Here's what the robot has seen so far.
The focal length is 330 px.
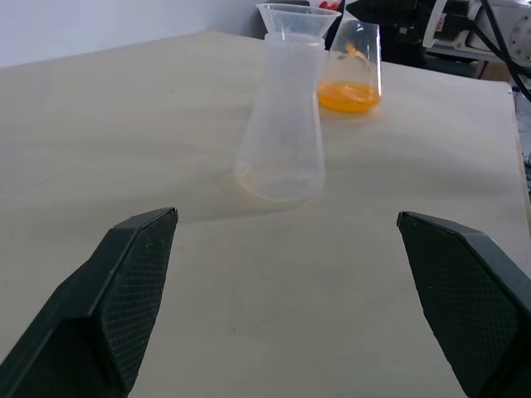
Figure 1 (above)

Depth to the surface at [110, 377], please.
roughly 6.2 cm
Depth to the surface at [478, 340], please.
roughly 6.6 cm
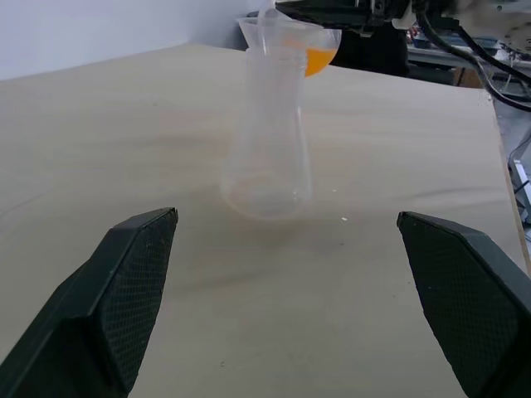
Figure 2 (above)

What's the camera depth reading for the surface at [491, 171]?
roughly 41.1 cm
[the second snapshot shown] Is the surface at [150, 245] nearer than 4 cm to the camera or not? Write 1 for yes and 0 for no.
0
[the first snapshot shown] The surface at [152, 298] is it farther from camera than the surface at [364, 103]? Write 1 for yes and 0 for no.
0
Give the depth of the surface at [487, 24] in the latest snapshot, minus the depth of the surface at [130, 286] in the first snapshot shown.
19.6 cm
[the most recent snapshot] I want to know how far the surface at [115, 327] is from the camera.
roughly 6.2 cm
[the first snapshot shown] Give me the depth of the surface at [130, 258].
roughly 6.7 cm
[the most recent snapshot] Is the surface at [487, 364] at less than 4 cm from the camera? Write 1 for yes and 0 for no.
0
